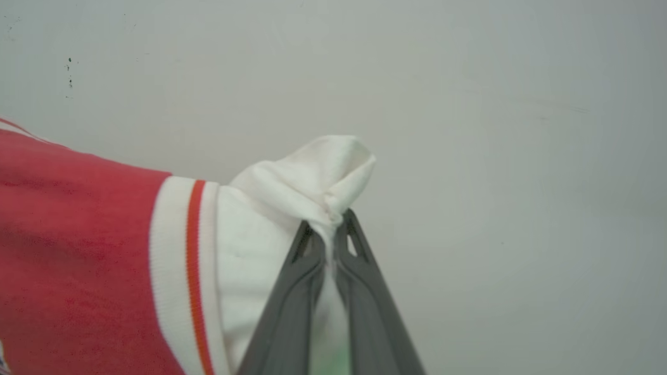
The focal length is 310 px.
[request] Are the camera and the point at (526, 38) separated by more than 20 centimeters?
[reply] Yes
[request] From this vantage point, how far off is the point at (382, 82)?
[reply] Approximately 34 centimeters
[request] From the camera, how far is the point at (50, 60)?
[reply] Approximately 35 centimeters
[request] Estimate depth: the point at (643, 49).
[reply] Approximately 29 centimeters
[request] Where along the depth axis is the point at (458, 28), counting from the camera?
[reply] Approximately 32 centimeters
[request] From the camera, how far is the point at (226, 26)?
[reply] Approximately 34 centimeters
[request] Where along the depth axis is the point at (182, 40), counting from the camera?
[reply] Approximately 35 centimeters
